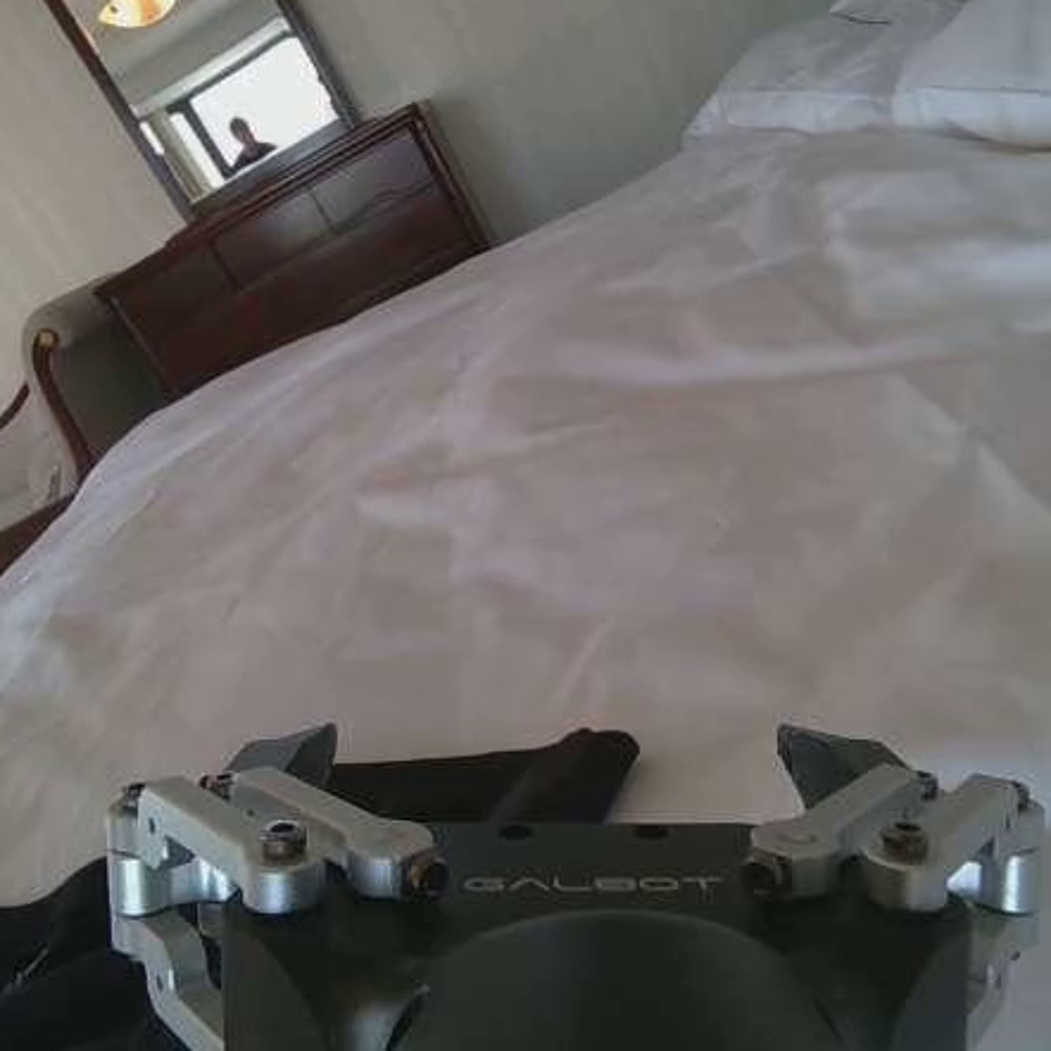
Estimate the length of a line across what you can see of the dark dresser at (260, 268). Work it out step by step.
True size ≈ 114.5 cm
Edges: (131, 333), (453, 172)
Size in pixels = √((453 - 131)² + (333 - 172)²) = 360 px
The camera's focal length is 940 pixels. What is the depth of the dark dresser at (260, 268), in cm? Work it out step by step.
Depth = focal length × true size / size in pixels = 940 × 114.5 / 360 = 299.0 cm
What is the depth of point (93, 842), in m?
0.441
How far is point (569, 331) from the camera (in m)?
0.721
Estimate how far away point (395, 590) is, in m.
0.522
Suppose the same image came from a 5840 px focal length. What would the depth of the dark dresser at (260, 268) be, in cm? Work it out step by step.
Depth = focal length × true size / size in pixels = 5840 × 114.5 / 360 = 1857.4 cm
